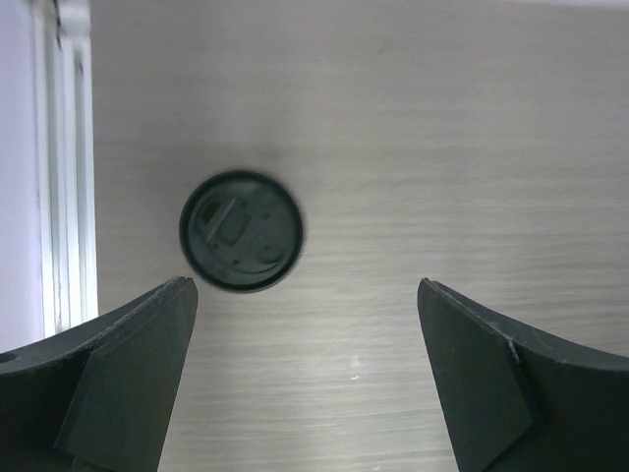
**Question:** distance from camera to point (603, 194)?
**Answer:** Point (603, 194) sits 0.407 m from the camera.

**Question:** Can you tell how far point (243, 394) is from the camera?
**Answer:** Along the camera's viewing axis, point (243, 394) is 0.376 m out.

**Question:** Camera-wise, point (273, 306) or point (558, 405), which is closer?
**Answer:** Between point (273, 306) and point (558, 405), the one that comes first in depth is point (558, 405).

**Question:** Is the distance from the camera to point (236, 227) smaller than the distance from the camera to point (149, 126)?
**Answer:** yes

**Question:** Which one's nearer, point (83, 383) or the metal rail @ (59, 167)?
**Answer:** Checking point (83, 383) against the metal rail @ (59, 167), the one with less depth is point (83, 383).

